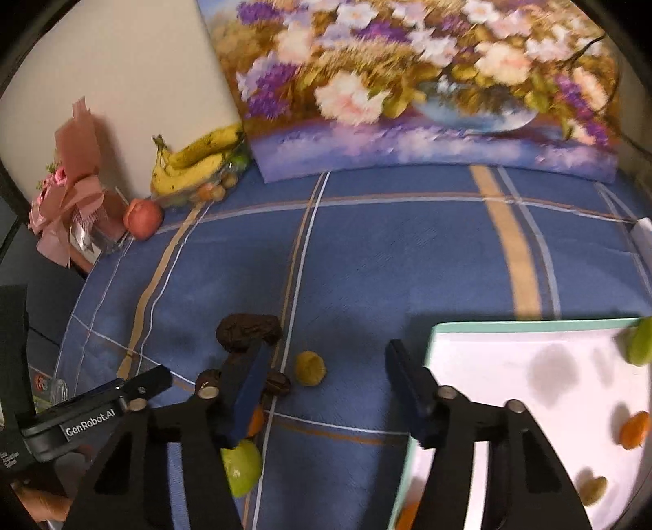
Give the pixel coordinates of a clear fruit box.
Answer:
(197, 193)

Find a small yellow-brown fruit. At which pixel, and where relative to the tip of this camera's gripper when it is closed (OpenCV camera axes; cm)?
(310, 368), offset (-1.1, 2.7, 4.1)

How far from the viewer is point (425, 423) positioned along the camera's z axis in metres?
0.067

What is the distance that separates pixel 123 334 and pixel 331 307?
312 mm

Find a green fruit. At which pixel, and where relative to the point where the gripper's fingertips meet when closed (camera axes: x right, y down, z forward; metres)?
(241, 467), offset (-0.058, 0.093, 0.000)

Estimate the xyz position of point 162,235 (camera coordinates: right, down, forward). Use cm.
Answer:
(-29.0, -7.9, 37.4)

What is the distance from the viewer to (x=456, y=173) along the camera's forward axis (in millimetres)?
254

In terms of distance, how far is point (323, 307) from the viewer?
211 millimetres

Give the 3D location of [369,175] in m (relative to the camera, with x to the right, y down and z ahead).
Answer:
(0.056, -0.130, 0.291)

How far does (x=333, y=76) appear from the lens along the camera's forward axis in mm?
220

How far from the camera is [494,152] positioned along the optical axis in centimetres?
23.3

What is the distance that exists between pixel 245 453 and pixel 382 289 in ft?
0.546

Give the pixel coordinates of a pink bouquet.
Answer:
(73, 192)

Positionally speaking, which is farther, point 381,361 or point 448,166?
point 448,166

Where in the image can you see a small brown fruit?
(593, 489)

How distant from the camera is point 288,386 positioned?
17.5 centimetres

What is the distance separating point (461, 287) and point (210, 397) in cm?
18.8

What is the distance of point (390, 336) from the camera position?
7.12 inches

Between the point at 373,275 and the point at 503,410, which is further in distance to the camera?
the point at 373,275

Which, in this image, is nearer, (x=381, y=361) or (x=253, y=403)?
(x=253, y=403)

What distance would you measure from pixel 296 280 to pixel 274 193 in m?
0.156

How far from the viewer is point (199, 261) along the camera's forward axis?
0.293 metres

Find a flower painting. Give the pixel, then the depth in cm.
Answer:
(428, 90), 20.7 cm
